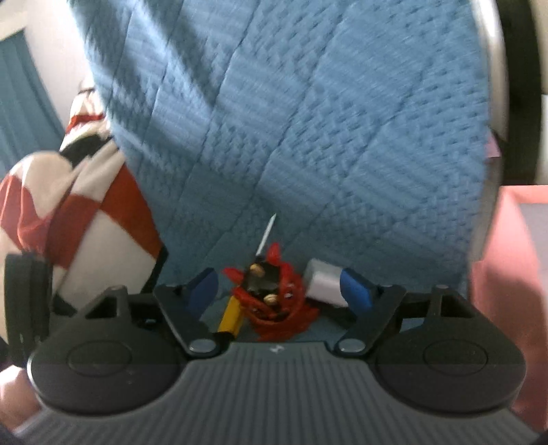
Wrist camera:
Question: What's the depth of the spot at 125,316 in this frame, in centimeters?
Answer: Its depth is about 6.6 centimeters.

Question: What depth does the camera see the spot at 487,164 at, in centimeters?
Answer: Somewhere near 12.8 centimeters.

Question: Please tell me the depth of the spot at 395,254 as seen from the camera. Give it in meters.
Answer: About 0.207 meters.

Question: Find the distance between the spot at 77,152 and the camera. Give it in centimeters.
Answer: The camera is 31.2 centimeters from the spot at 77,152.

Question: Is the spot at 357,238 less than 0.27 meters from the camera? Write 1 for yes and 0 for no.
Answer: 1

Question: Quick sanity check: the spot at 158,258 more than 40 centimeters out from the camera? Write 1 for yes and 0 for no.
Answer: 0

